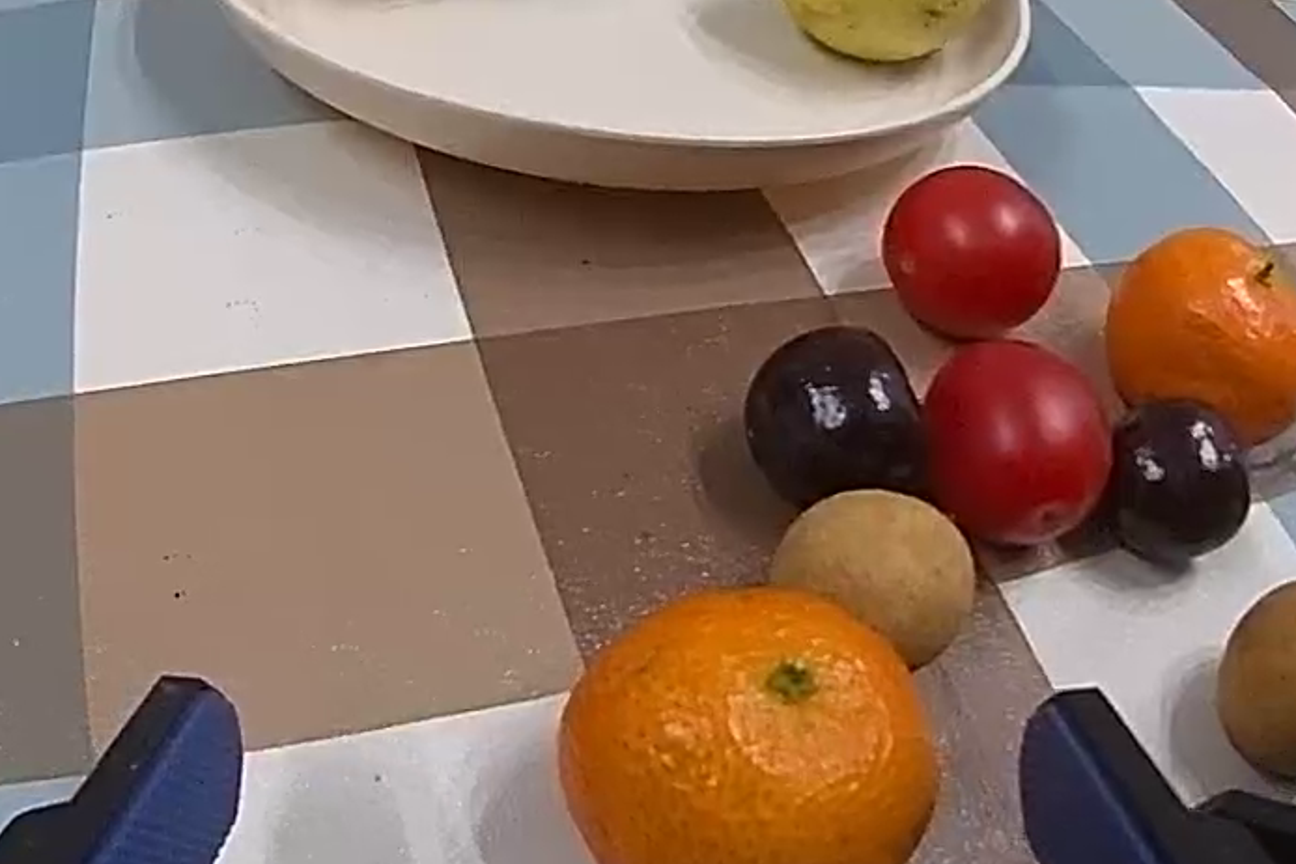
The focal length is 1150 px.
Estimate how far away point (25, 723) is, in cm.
12.9
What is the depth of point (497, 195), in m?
0.214
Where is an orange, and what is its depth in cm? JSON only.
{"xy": [747, 766], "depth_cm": 10.9}
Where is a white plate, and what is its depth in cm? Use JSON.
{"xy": [622, 41], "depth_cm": 25.4}
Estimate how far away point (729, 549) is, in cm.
16.7
